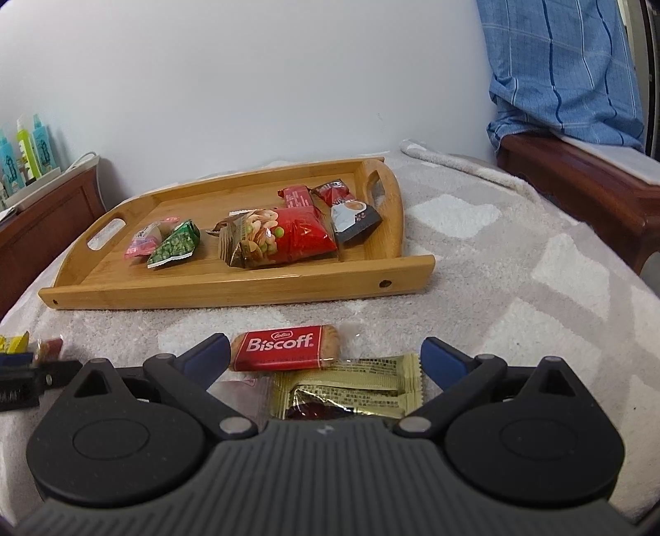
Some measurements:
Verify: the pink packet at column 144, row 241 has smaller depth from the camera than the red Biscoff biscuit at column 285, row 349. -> Nope.
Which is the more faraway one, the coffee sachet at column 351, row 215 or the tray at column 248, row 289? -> The coffee sachet.
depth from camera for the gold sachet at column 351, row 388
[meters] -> 0.141m.
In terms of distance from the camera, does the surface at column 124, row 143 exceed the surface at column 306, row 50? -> Yep.
